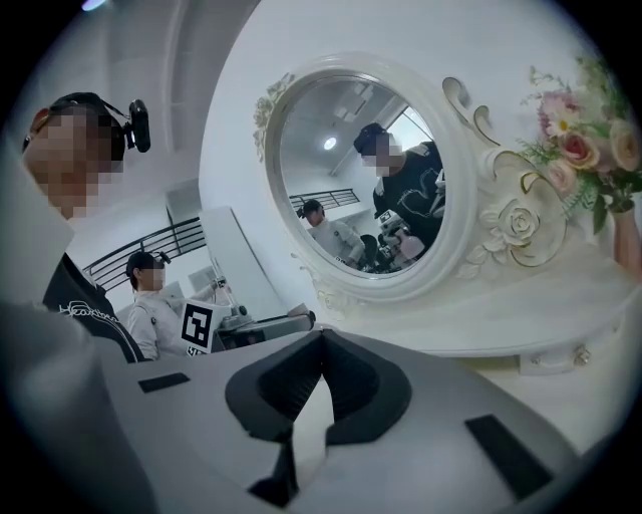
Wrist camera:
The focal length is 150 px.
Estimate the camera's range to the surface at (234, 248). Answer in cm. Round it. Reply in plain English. The z-distance from the camera to the surface at (234, 248) is 99 cm.
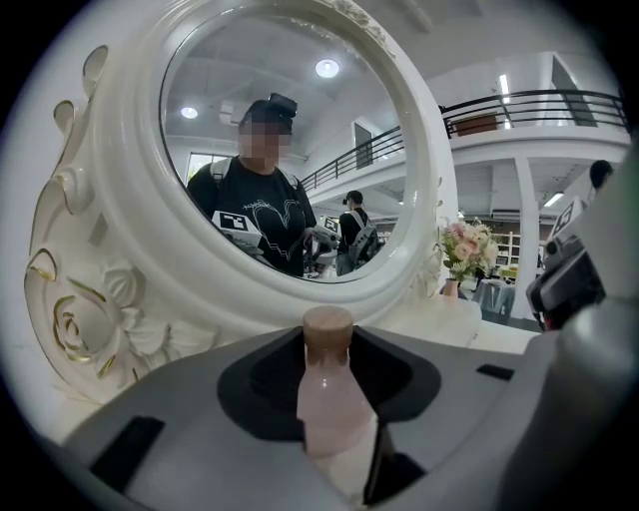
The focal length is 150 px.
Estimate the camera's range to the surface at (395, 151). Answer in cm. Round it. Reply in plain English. The z-distance from the camera to the surface at (395, 151) is 296 cm.
